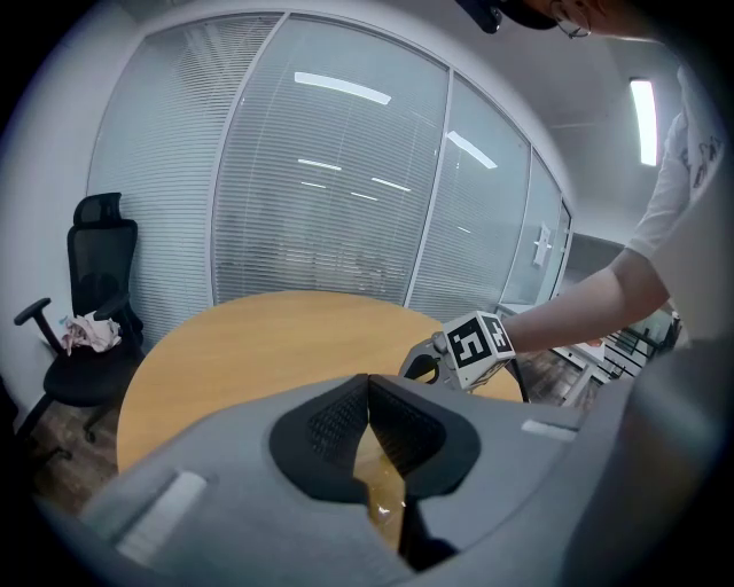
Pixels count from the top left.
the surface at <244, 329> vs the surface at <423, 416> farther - The surface at <244, 329>.
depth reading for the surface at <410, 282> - 40.7 inches.
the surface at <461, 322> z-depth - 8.4 inches.
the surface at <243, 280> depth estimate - 29.5 inches.
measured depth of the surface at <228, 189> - 23.5 inches.
